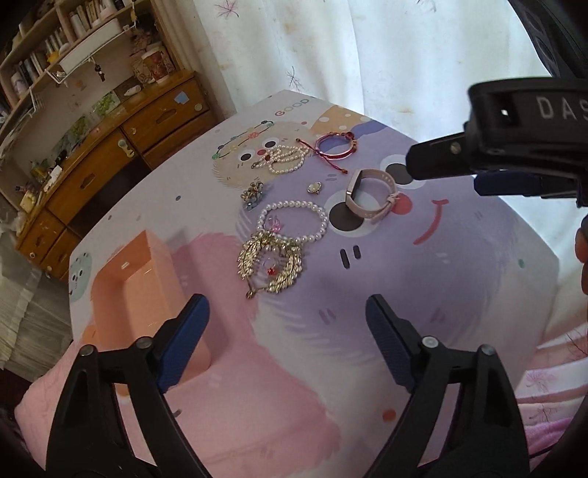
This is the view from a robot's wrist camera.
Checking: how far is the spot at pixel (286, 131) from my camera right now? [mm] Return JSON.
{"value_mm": 369}
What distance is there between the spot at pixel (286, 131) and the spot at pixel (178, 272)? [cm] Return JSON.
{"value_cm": 28.7}
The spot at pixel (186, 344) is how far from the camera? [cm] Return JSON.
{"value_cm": 8.0}
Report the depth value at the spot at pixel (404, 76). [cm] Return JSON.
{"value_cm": 22.8}
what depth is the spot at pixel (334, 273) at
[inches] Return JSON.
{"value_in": 8.7}
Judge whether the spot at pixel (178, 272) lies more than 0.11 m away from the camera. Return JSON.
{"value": true}
